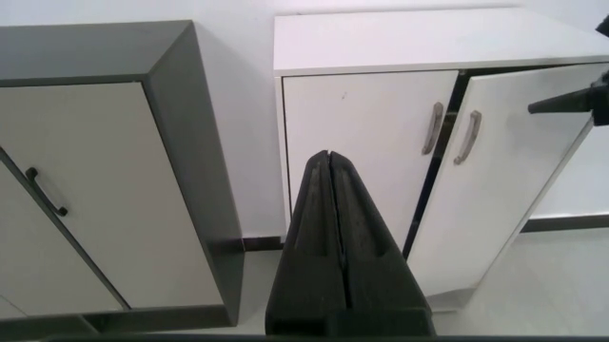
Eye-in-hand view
the spot at (x=255, y=97) depth from viewpoint = 31 inches.
the spot at (x=571, y=318) distance from viewpoint = 39 inches.
the spot at (x=513, y=88) depth value = 19 inches.
distance from the spot at (x=255, y=97) to the spot at (x=105, y=16) = 14 inches.
